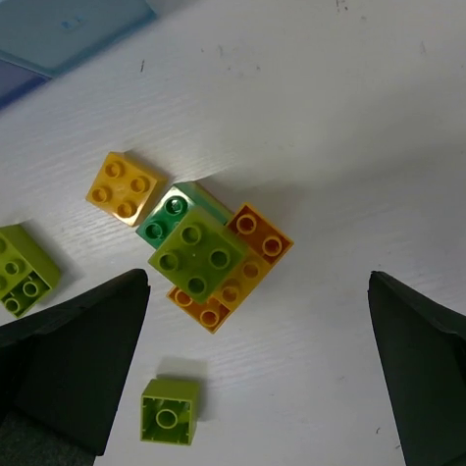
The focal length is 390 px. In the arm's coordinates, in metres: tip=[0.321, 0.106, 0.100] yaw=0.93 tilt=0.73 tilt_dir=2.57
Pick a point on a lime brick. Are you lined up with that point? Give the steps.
Lime brick: pixel (170, 400)
Spot straight below the gripper: (265, 259)
Offset right in the image ≈ -0.064 m
Offset up in the image ≈ -0.099 m
Image right, in the arm's axes = (cos(yaw), sin(yaw)) = (cos(0.93), sin(0.93)) = (0.598, 0.802)
Image up, in the arm's axes = (-sin(yaw), cos(yaw)) = (-0.802, 0.598)
Move = offset right · image right + offset up · image up = -0.064 · (0.598, 0.802) + (-0.099) · (-0.802, 0.598) = (0.041, -0.111) m
Goal = tip + move = (0.321, 0.106) + (0.041, -0.111) = (0.362, -0.005) m
Distance to move = √(0.041² + (-0.111)²) = 0.118 m
Lined up (within 0.02 m)? 0.118 ≥ 0.02, so no
